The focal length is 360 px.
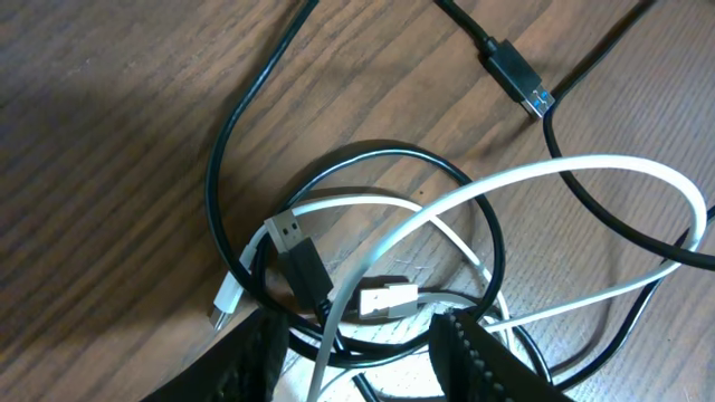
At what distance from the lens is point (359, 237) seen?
15.3cm

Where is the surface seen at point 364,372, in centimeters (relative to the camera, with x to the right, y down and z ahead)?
(0.2, 7.1, 15.1)

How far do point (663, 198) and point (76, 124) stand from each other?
0.932 ft

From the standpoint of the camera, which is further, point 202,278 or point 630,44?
point 630,44

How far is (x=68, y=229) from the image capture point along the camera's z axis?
12.4cm

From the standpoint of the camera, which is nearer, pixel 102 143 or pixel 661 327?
pixel 102 143

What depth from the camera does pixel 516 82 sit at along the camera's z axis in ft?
0.560

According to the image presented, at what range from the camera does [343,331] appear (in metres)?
0.149

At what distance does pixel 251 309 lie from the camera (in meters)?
0.140

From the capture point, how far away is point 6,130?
120 millimetres

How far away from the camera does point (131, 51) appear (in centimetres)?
13.2

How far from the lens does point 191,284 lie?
13.4 centimetres

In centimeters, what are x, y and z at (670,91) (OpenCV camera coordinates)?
(18.1, -6.4, 21.0)

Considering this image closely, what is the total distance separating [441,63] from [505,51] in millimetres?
32

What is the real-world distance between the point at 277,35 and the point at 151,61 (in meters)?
0.049

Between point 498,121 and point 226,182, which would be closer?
point 226,182

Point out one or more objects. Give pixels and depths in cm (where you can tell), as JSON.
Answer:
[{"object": "black cable", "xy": [225, 131]}, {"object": "black USB plug", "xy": [520, 79], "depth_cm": 17.1}]

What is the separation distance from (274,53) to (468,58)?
0.091m
